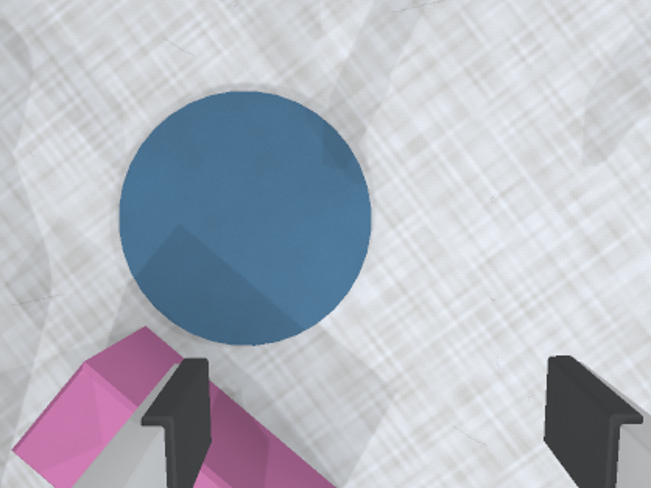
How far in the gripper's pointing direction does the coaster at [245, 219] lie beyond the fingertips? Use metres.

0.074

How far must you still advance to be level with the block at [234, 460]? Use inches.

1.5

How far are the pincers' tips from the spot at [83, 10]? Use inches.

6.7

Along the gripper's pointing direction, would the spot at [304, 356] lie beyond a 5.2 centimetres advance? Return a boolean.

True

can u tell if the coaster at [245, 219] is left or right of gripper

left

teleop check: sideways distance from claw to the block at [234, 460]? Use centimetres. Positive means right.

-3.9

